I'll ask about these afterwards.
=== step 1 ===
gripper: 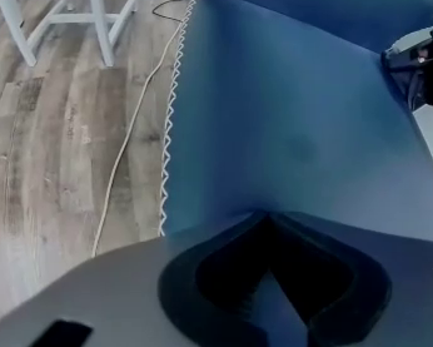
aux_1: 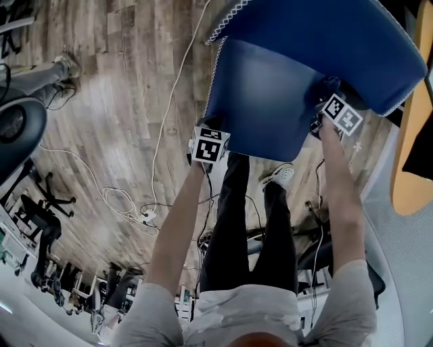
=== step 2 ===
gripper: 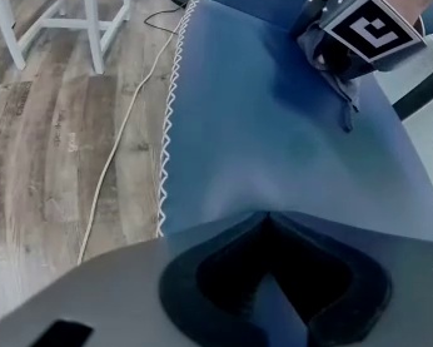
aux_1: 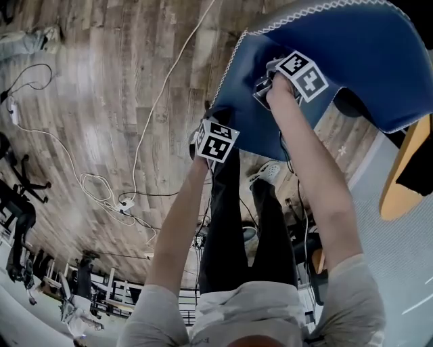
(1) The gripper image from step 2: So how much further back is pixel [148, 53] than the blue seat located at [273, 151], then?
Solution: 51.7 centimeters
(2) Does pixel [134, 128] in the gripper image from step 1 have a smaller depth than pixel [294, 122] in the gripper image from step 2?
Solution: no
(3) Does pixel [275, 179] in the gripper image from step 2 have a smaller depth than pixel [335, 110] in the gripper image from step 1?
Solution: yes
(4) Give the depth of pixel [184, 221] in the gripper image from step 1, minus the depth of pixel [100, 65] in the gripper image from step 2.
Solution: -43.3 centimeters
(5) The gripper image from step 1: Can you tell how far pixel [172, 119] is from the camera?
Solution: 12.3 centimeters
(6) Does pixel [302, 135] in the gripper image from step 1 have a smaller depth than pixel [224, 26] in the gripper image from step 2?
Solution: yes
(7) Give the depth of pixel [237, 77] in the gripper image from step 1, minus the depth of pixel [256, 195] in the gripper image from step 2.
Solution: 2.0 centimeters
